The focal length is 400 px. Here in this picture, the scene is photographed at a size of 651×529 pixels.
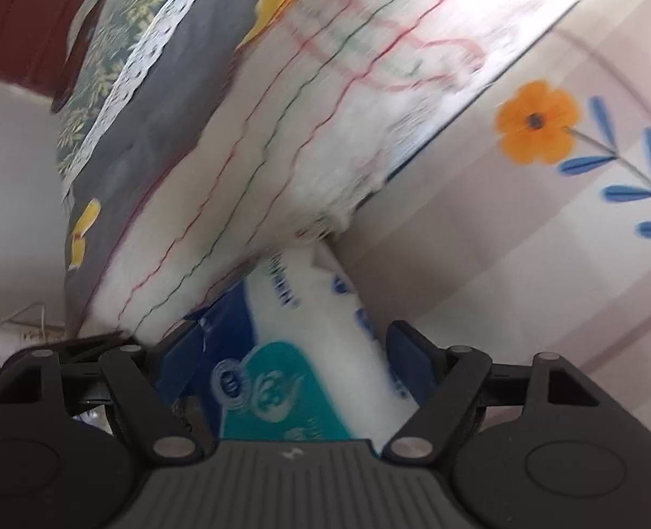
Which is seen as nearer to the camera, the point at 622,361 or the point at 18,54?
the point at 622,361

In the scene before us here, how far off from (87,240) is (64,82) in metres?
0.308

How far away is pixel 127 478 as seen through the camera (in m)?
0.047

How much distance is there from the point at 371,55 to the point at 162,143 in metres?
0.154

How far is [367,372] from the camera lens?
12.3 centimetres

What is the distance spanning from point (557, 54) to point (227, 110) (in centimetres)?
15.0

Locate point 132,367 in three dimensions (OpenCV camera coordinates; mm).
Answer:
(-42, 23, 79)

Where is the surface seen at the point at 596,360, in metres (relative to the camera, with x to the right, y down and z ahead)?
(0.097, 0.036, 0.117)

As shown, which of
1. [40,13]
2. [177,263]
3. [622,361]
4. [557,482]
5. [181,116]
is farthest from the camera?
[40,13]

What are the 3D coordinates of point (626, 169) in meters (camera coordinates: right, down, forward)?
(0.111, -0.032, 0.114)

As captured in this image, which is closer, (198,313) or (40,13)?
(198,313)

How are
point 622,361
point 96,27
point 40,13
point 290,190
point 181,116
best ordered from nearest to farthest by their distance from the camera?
point 622,361
point 290,190
point 181,116
point 96,27
point 40,13

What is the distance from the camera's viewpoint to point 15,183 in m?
1.656

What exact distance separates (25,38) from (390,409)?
280.8cm

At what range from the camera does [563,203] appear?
130 mm

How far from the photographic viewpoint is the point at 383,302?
0.176 metres

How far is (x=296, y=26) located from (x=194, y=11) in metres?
0.182

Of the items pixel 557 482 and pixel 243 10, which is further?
pixel 243 10

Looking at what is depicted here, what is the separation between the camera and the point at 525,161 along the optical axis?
14.0cm

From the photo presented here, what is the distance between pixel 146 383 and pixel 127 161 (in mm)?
238

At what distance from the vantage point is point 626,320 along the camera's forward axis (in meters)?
0.112

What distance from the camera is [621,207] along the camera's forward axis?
115 millimetres

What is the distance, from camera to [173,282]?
0.187 m
